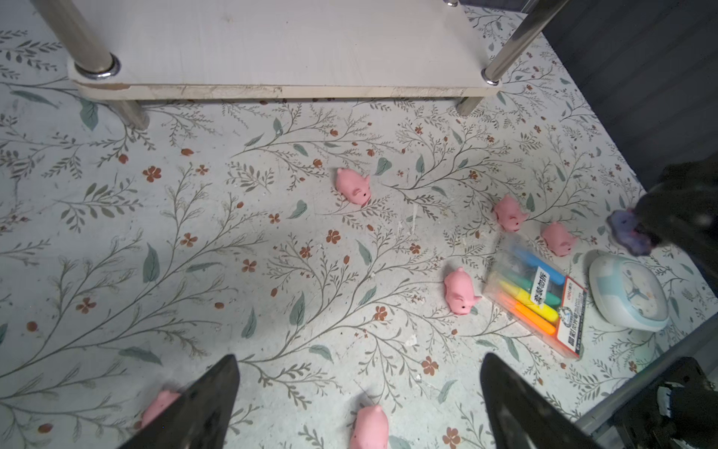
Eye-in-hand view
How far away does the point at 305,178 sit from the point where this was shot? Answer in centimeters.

Around 30.9 centimetres.

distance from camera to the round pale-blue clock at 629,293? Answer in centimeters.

Around 34.3 centimetres.

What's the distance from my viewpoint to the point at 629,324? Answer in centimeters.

Around 33.7 centimetres.

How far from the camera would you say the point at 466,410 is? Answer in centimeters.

Around 26.7 centimetres.

